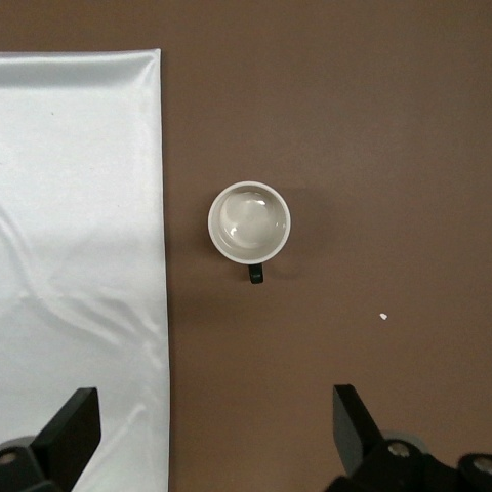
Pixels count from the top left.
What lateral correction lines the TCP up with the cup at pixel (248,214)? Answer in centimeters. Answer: Roughly 2.2 cm right for the cup at pixel (248,214).
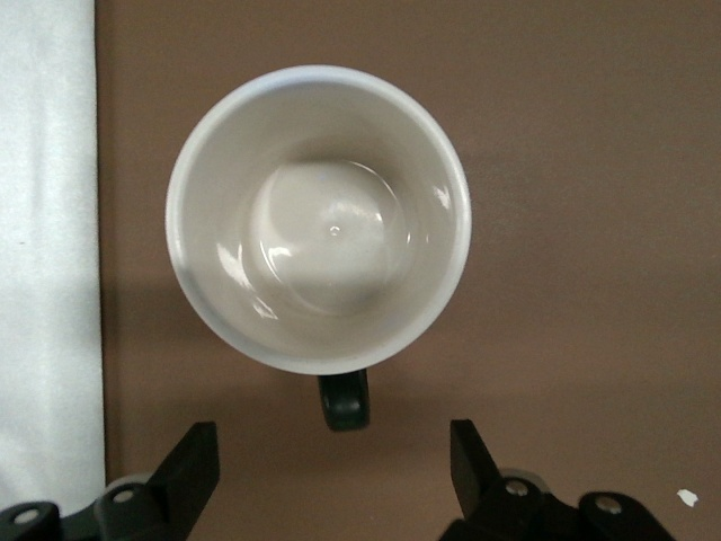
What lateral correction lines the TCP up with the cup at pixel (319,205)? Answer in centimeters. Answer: Roughly 1.0 cm left for the cup at pixel (319,205).
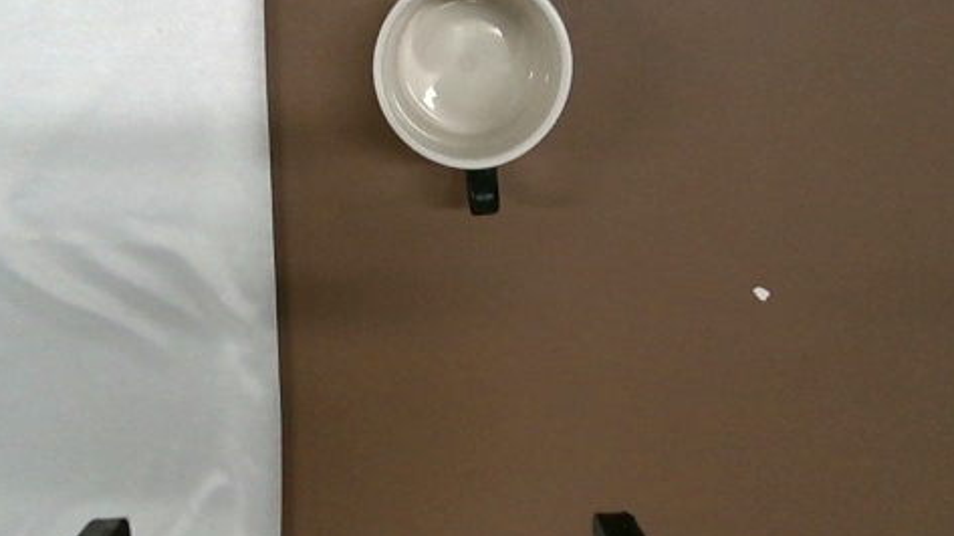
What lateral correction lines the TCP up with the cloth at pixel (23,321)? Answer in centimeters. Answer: Roughly 24.3 cm left for the cloth at pixel (23,321).
